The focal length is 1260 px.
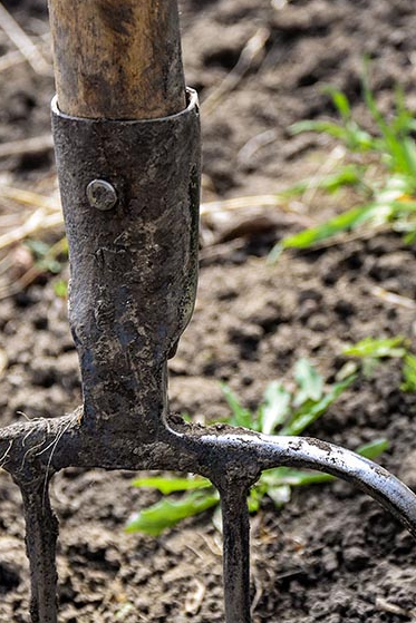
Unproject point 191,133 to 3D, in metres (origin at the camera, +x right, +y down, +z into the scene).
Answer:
(-0.02, -0.19, 1.36)

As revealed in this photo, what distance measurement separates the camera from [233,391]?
222 centimetres

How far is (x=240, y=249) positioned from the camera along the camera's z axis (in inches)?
102

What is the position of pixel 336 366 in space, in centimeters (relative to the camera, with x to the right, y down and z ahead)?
(22, 10, 222)

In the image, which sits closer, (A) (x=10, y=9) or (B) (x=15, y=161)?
(B) (x=15, y=161)

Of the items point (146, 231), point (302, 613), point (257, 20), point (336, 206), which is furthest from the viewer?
point (257, 20)

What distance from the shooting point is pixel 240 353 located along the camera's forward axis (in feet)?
7.56

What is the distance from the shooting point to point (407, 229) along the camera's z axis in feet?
8.03

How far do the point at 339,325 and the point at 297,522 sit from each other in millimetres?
482

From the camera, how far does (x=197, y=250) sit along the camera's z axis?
1.41m

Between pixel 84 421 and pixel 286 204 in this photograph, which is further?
pixel 286 204

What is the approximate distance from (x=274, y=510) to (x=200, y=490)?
12 centimetres

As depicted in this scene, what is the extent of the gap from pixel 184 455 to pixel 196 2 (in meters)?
2.21

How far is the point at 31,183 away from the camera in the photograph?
2886 millimetres

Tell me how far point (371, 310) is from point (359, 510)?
1.67ft

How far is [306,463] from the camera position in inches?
54.3

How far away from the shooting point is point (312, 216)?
261cm

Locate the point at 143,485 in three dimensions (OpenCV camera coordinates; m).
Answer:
(-0.10, 0.28, 2.01)

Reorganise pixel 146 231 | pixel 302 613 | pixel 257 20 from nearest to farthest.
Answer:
pixel 146 231 → pixel 302 613 → pixel 257 20

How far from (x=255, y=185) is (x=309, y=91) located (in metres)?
0.37

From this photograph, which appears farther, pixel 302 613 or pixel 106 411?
pixel 302 613

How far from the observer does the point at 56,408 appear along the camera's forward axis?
2.22 m

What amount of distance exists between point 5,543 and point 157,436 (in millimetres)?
626
